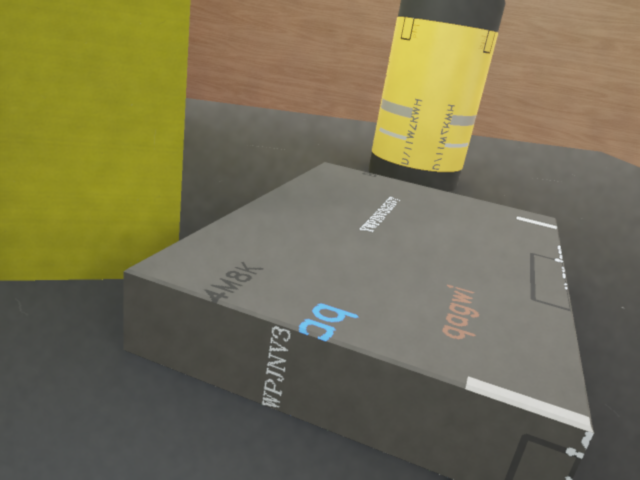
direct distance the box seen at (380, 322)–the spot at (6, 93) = 130 mm
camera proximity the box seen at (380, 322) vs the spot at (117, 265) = The box seen at (380, 322)
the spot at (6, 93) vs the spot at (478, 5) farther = The spot at (478, 5)
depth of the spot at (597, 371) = 183 mm
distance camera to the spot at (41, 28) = 152 mm
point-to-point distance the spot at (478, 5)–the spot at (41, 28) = 255 mm
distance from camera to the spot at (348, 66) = 2692 mm
